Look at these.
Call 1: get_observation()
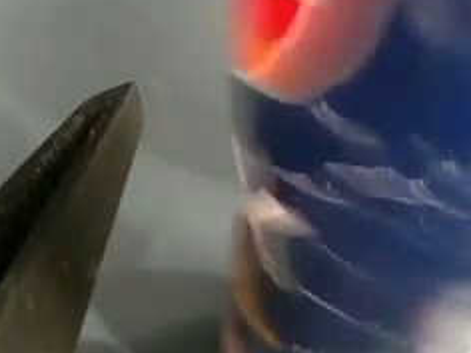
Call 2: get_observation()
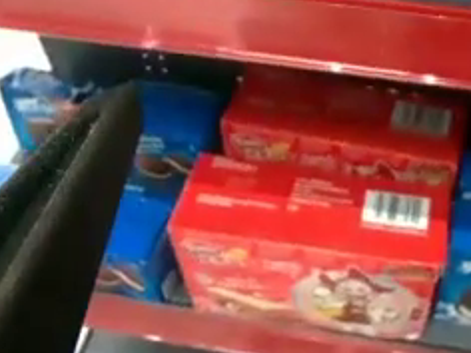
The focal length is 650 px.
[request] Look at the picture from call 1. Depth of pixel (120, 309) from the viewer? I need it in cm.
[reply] The picture puts pixel (120, 309) at a depth of 20.0 cm.
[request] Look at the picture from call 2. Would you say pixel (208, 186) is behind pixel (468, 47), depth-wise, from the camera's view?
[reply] Yep
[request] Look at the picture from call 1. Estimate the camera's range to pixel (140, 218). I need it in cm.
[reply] The distance between the lens and pixel (140, 218) is 21.9 cm.
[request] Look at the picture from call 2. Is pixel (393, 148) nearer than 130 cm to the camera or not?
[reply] Yep
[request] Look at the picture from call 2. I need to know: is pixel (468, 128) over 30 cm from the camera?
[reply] Yep
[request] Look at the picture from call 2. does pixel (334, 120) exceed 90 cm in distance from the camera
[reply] Nope
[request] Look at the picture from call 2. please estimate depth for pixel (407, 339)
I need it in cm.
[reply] Pixel (407, 339) is at a depth of 61.5 cm.
